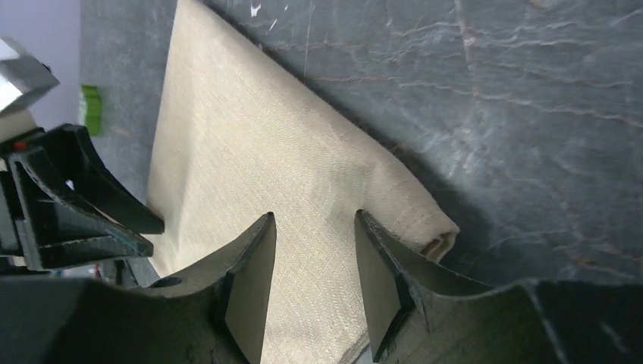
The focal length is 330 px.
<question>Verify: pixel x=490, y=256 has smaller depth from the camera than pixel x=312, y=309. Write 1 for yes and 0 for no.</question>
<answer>1</answer>
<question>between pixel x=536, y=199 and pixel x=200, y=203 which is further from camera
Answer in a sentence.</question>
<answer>Comparing pixel x=536, y=199 with pixel x=200, y=203, the object at greater depth is pixel x=200, y=203.</answer>
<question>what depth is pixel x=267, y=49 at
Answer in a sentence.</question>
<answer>Pixel x=267, y=49 lies at roughly 19.6cm from the camera.</answer>
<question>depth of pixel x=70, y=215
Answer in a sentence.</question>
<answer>The camera is separated from pixel x=70, y=215 by 26.1cm.</answer>
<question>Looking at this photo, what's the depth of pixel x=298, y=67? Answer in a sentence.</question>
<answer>Pixel x=298, y=67 lies at roughly 17.8cm from the camera.</answer>
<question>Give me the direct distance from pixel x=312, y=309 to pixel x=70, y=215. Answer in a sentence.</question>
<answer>The distance from pixel x=312, y=309 to pixel x=70, y=215 is 21.9cm.</answer>
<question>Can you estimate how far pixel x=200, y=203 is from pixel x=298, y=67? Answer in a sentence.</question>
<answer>Pixel x=298, y=67 and pixel x=200, y=203 sit about 14.2cm from each other.</answer>
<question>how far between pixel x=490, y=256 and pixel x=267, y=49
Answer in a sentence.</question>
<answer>From pixel x=490, y=256 to pixel x=267, y=49 it is 16.1cm.</answer>
